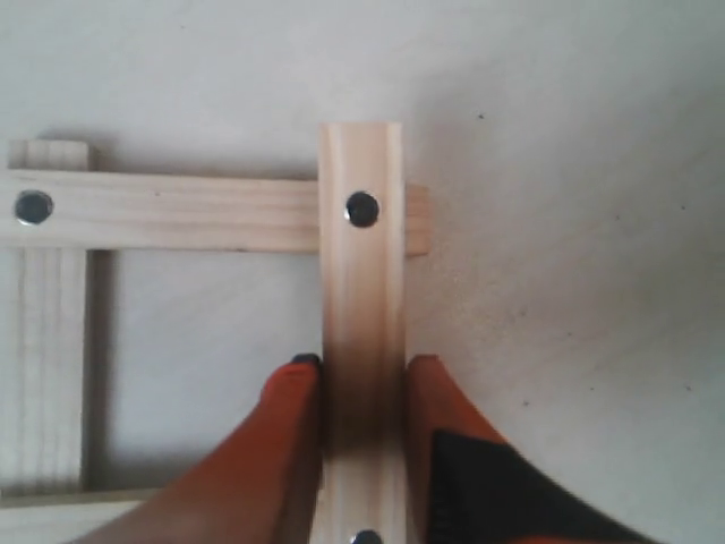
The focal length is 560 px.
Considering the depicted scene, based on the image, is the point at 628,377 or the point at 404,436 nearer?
the point at 404,436

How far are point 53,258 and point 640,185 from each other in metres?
0.152

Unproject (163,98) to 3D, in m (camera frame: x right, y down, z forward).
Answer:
(-0.050, -0.038, 0.143)

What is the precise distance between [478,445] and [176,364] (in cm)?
8.3

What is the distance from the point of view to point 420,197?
0.133 meters

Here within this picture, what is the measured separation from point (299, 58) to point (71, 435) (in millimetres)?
108

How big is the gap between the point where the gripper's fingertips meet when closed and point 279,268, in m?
0.041

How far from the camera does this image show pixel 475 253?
0.489ft

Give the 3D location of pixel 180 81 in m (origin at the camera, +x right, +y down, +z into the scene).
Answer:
(-0.046, -0.043, 0.144)

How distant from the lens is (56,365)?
0.132 metres

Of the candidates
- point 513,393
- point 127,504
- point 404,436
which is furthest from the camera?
point 513,393

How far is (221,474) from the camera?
72 millimetres

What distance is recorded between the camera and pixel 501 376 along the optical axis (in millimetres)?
147

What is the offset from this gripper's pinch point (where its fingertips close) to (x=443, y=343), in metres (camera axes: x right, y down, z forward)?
(0.020, -0.006, 0.026)

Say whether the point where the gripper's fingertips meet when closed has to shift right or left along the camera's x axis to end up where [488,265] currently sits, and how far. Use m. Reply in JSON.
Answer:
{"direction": "right", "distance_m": 0.033}

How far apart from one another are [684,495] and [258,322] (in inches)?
4.80

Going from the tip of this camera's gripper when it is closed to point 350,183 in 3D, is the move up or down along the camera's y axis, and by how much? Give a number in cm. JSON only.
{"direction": "up", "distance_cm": 4.4}

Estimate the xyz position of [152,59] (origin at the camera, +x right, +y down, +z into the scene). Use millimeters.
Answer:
(-53, -48, 144)

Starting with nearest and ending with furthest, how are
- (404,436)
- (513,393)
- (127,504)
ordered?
(404,436) → (127,504) → (513,393)

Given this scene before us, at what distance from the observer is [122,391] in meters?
0.136

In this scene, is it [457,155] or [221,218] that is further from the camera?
[457,155]

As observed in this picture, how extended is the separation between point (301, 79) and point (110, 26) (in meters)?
0.050

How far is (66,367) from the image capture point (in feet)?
0.433

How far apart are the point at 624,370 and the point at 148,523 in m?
0.130

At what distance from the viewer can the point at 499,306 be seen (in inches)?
5.85

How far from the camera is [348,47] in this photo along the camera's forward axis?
0.491 ft

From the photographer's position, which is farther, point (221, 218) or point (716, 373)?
point (716, 373)
